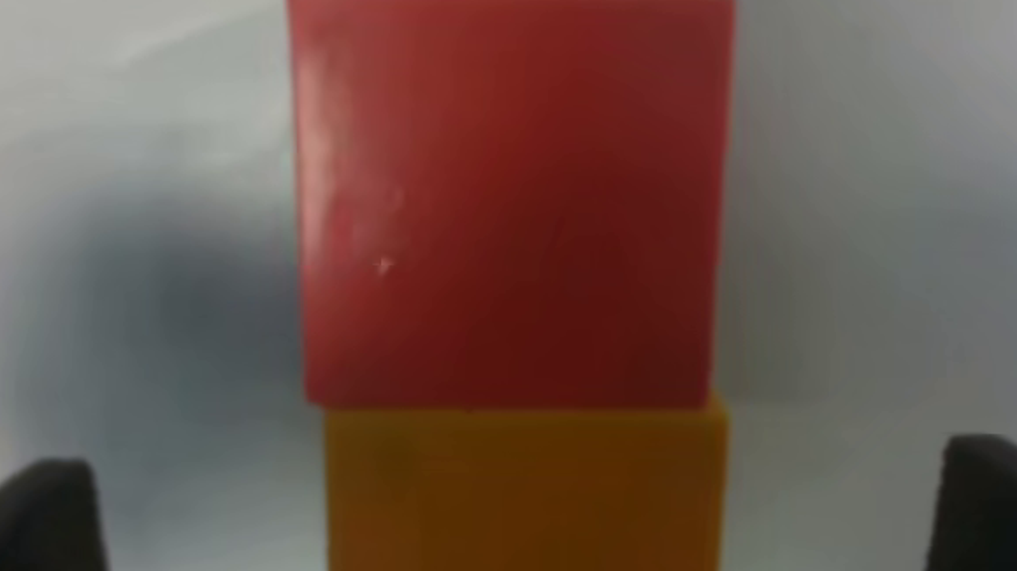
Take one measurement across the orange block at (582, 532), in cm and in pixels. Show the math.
Physical size ≈ 3.7 cm
Edge pixels: (329, 540), (720, 528)
Size in the image = √((720 - 329)² + (540 - 528)²) = 391 px
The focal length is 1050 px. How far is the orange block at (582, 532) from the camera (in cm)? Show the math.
Depth = focal length × physical size / size in the image = 1050 × 3.7 / 391 = 9.9 cm
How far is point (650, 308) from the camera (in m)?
0.094
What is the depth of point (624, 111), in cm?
9.1
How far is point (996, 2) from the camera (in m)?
0.126
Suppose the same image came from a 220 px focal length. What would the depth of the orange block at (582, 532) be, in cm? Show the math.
Depth = focal length × physical size / size in the image = 220 × 3.7 / 391 = 2.1 cm
